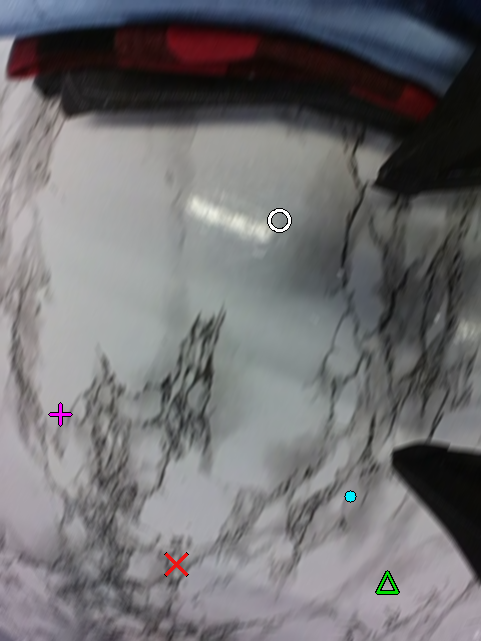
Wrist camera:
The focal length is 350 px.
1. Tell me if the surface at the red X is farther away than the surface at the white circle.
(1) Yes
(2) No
(1) Yes
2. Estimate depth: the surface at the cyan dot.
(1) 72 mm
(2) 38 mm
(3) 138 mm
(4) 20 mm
(3) 138 mm
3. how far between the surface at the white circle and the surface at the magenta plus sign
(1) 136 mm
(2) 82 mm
(1) 136 mm
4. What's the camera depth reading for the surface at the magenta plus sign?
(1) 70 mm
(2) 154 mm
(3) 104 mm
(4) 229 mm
(2) 154 mm
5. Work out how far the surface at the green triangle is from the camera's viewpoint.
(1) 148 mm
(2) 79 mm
(1) 148 mm
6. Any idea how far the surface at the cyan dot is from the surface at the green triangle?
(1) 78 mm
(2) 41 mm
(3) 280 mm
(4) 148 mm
(1) 78 mm
